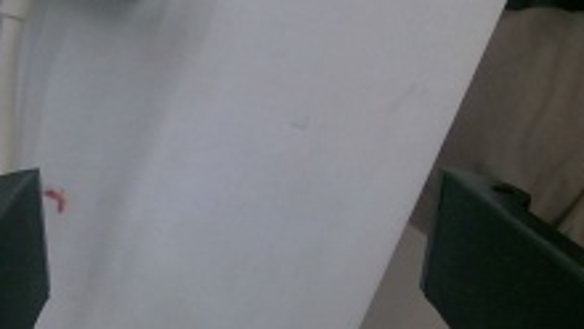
Query: Work out whether pixel (62, 25) or pixel (245, 314) is the more distant one.
Result: Pixel (245, 314)
Query: What's the depth to pixel (107, 258)?
Result: Approx. 23.0 cm
Query: how far away is pixel (444, 59) from the camera in this shot
Result: Approx. 24.6 cm
